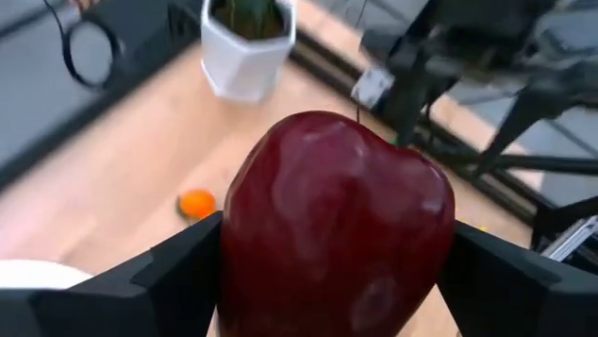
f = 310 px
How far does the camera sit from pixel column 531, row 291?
Around 2.4 in
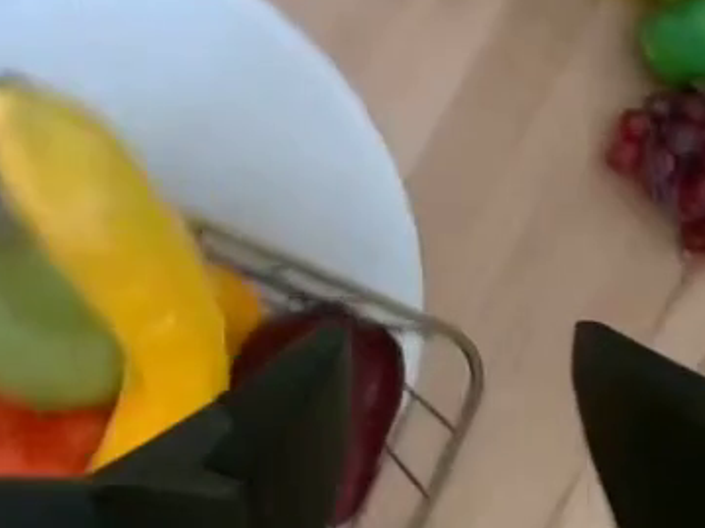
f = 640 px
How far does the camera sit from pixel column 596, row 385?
Around 3.7 in
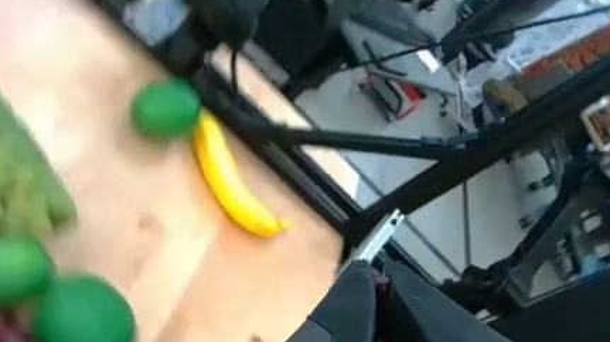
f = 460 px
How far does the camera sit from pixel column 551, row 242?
Around 27.3 in
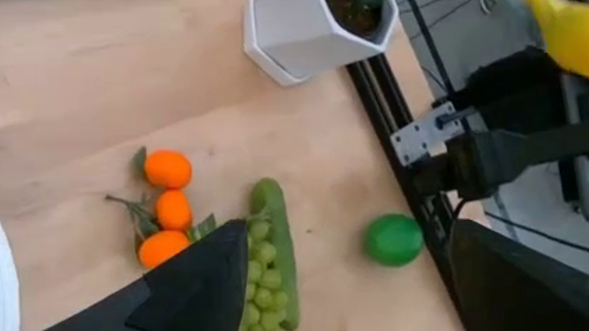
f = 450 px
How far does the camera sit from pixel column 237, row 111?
Around 20.7 in
